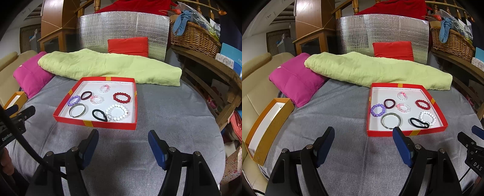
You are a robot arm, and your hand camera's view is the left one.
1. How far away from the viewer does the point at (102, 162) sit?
The point at (102, 162) sits about 17.5 centimeters away.
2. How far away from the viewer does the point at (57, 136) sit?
The point at (57, 136) sits about 21.4 centimeters away.
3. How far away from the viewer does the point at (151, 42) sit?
The point at (151, 42) sits about 75.7 centimeters away.
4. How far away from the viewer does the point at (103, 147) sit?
The point at (103, 147) sits about 20.5 centimeters away.
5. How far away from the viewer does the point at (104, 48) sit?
The point at (104, 48) sits about 87.2 centimeters away.
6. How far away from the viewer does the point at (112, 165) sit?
The point at (112, 165) sits about 17.1 centimeters away.
